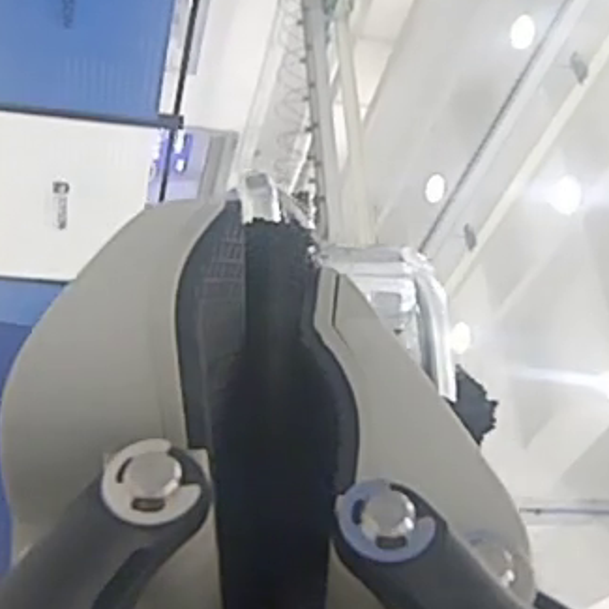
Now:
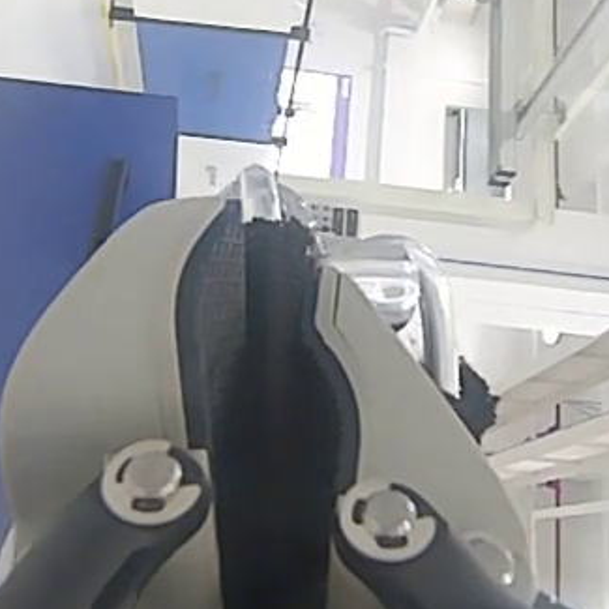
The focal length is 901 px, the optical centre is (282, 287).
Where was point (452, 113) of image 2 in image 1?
hidden
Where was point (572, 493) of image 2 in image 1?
out of view
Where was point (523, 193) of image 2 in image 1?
hidden
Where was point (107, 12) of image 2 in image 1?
out of view
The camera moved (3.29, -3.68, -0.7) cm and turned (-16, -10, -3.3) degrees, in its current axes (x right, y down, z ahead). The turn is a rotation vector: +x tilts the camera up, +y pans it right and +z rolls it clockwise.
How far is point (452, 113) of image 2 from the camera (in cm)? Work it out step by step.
In image 1: hidden, so can't triangulate
Depth by eye ≈ 701.6 cm
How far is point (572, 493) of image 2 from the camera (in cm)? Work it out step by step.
In image 1: out of view, so can't triangulate
Depth by eye ≈ 758.7 cm
